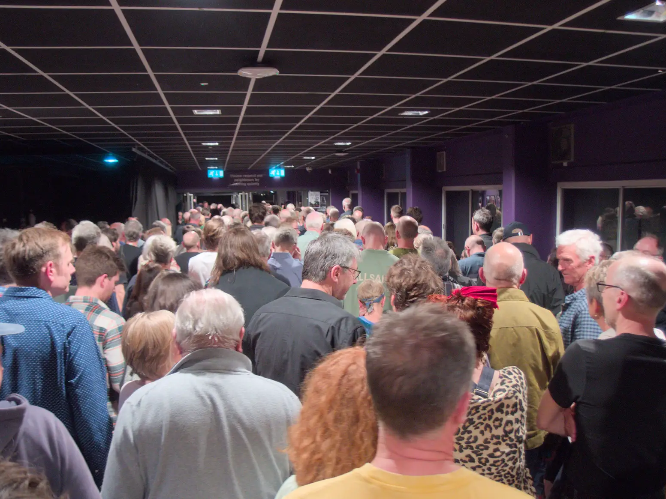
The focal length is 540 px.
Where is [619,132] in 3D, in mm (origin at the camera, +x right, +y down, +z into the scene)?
(3163, -1291, 5992)

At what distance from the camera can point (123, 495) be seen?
5.44ft

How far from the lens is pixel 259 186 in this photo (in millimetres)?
19953

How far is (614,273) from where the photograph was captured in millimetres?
2159

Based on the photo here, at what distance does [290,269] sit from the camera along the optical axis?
4.89 metres

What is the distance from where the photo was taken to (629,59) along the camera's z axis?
4033 mm

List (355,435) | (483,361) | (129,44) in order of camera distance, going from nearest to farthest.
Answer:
1. (355,435)
2. (483,361)
3. (129,44)

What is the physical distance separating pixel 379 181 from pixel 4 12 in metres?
12.7

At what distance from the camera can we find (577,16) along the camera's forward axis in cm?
305

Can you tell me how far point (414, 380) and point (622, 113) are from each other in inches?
236

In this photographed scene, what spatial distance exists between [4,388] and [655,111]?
5.95 metres

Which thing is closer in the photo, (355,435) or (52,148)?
(355,435)

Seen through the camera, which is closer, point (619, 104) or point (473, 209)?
point (619, 104)

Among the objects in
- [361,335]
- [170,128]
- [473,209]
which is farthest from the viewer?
[473,209]

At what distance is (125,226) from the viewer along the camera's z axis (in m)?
6.93

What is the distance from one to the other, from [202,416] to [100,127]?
275 inches

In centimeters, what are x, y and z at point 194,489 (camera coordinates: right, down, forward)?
(-43, 75, 169)

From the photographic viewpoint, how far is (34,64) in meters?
4.00

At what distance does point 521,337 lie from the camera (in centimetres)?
254

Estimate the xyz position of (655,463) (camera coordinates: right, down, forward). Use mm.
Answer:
(1212, 805, 2040)

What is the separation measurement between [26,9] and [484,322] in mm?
2763

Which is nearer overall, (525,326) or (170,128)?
(525,326)

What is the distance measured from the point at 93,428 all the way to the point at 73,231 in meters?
3.74
